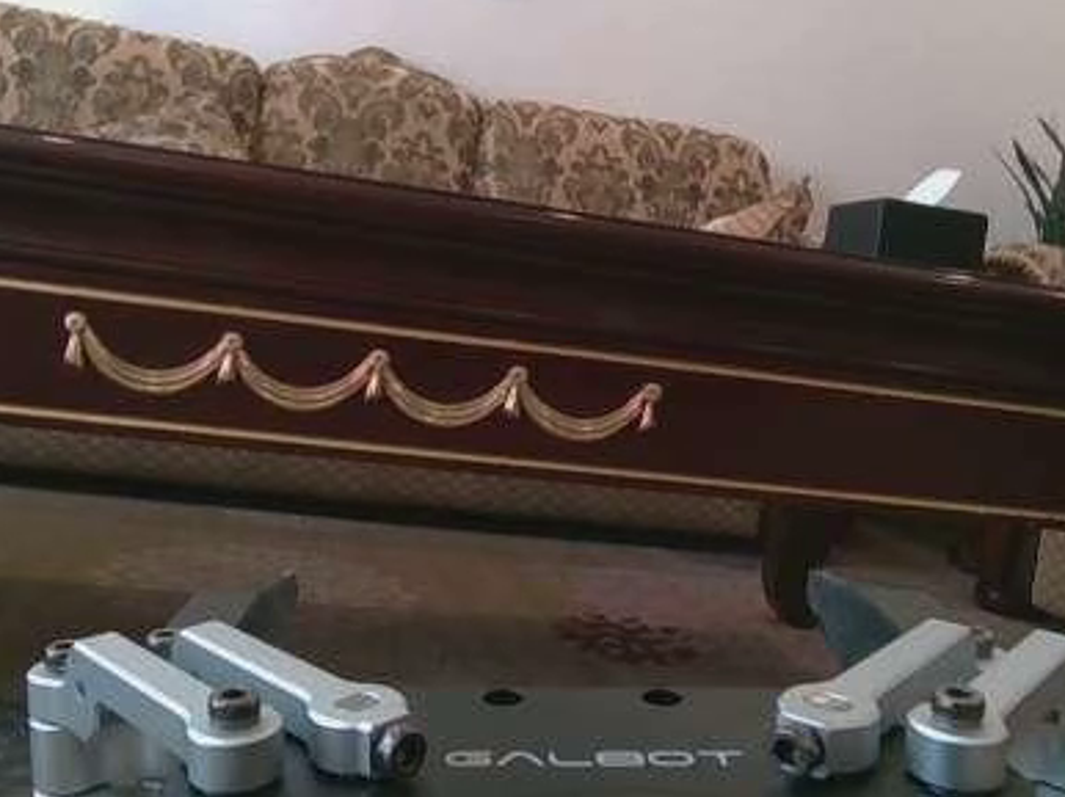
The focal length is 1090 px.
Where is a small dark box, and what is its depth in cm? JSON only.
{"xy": [892, 230], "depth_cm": 109.2}
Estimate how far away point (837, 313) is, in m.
0.88
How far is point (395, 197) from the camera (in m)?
0.77
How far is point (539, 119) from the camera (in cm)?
265.5
